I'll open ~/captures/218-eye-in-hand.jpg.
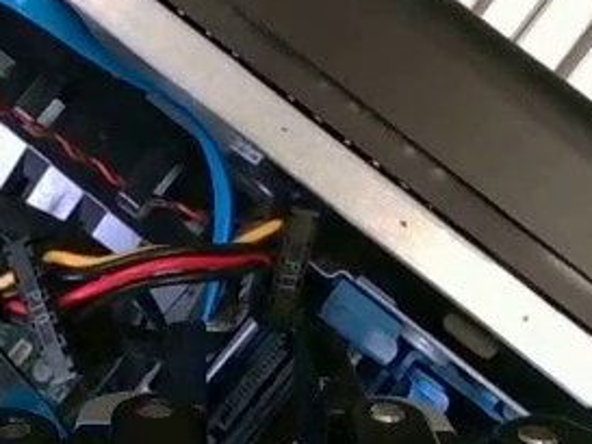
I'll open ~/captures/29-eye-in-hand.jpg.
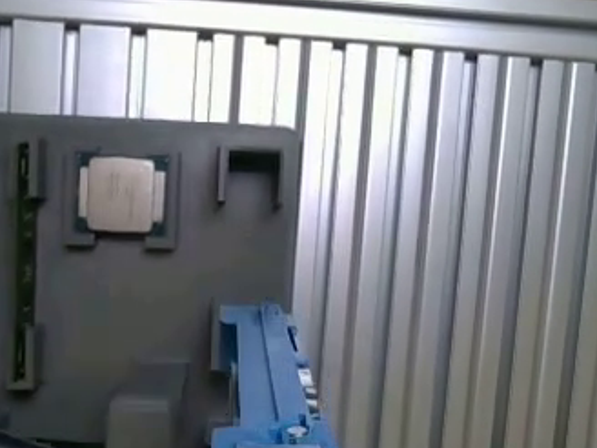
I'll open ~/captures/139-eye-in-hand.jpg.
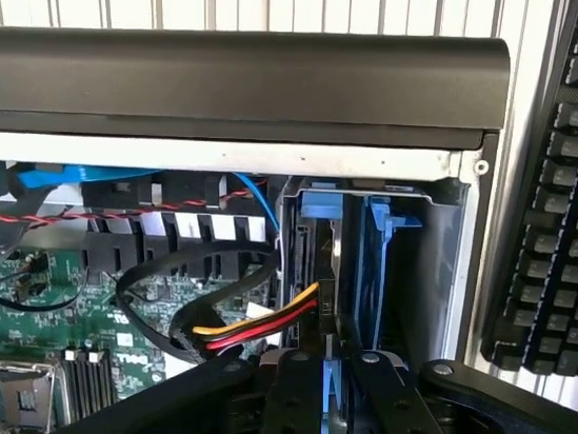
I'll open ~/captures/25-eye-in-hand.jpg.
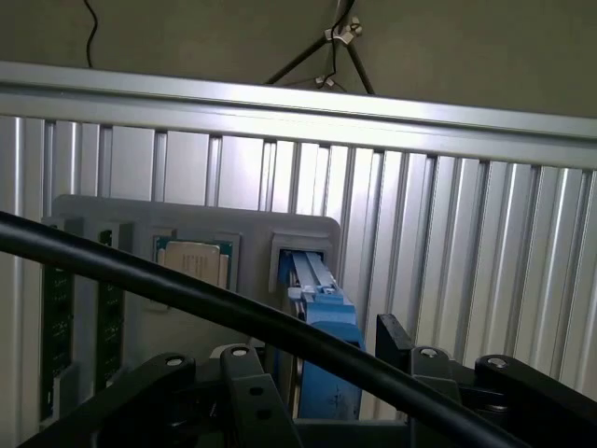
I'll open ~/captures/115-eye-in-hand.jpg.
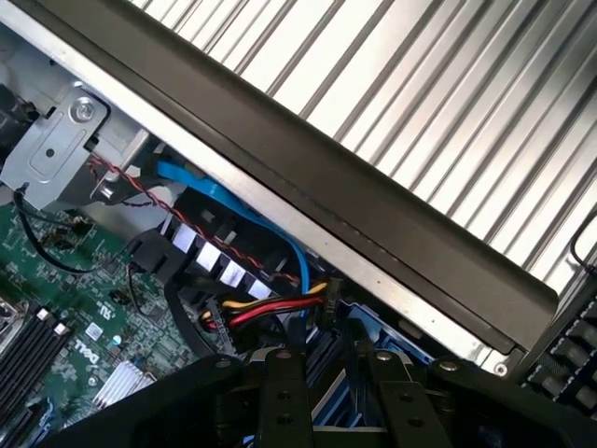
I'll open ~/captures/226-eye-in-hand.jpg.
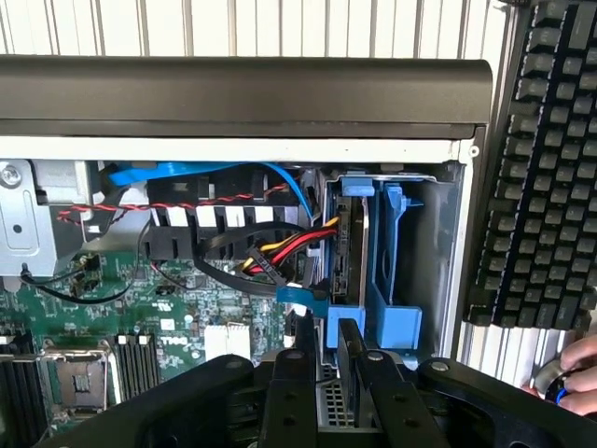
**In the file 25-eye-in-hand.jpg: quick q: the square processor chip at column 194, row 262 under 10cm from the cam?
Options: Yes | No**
No

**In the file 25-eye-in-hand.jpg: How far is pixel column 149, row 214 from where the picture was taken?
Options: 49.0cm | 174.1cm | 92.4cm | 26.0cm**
26.0cm

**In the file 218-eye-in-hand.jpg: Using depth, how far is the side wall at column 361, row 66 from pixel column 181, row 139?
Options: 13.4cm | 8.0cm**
8.0cm

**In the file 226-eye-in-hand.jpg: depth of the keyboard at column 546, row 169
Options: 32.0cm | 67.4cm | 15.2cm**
32.0cm

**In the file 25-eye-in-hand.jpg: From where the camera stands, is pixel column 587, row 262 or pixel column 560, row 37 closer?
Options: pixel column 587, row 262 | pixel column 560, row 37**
pixel column 587, row 262

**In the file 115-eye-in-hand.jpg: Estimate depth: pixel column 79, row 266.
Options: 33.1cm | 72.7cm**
33.1cm

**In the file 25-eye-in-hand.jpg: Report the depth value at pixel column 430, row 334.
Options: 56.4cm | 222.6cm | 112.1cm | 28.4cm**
28.4cm

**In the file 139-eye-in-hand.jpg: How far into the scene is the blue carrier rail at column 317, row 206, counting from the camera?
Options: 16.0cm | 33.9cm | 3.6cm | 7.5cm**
16.0cm

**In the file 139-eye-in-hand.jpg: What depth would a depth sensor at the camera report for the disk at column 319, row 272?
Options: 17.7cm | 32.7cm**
17.7cm

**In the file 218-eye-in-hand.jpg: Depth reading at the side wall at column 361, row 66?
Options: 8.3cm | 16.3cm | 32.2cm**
16.3cm

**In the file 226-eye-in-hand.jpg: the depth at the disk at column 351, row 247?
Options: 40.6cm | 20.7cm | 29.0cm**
20.7cm

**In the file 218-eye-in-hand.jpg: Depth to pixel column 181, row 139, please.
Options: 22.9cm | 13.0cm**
22.9cm

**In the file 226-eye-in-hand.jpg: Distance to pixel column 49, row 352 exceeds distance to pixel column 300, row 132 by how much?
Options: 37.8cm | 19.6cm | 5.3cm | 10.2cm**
19.6cm

